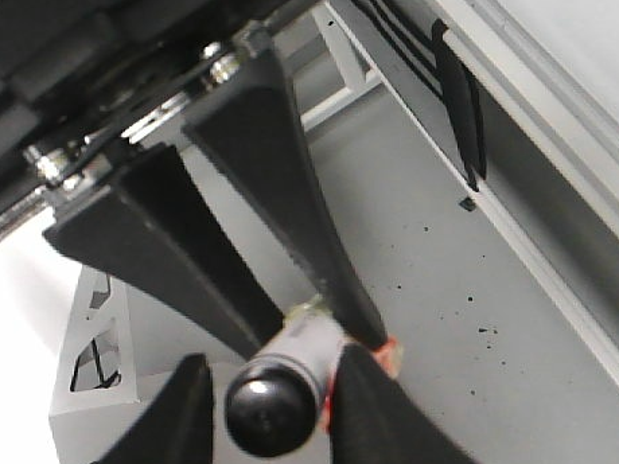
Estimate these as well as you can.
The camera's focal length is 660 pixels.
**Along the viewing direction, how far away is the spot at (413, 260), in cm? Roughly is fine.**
130 centimetres

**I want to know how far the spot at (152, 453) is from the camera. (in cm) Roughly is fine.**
8 centimetres

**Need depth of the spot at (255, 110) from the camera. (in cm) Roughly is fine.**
13 centimetres

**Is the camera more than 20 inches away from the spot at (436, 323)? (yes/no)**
yes

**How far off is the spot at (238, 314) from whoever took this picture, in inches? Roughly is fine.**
6 inches

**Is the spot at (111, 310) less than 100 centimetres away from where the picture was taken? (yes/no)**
yes

